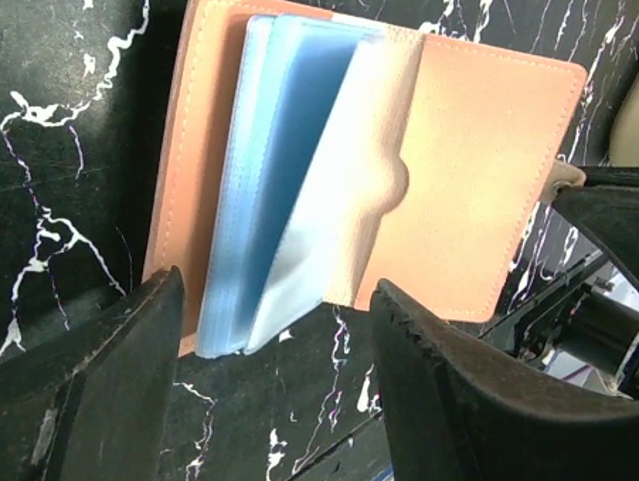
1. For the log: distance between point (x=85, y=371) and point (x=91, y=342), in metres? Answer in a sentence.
Point (x=85, y=371) and point (x=91, y=342) sit about 0.013 metres from each other.
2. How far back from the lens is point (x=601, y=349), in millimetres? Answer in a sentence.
From where the picture was taken, point (x=601, y=349) is about 487 millimetres away.
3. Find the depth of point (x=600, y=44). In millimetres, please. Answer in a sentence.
The camera sees point (x=600, y=44) at a depth of 336 millimetres.
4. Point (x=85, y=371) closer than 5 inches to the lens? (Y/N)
Y
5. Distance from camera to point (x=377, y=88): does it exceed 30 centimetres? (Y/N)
N
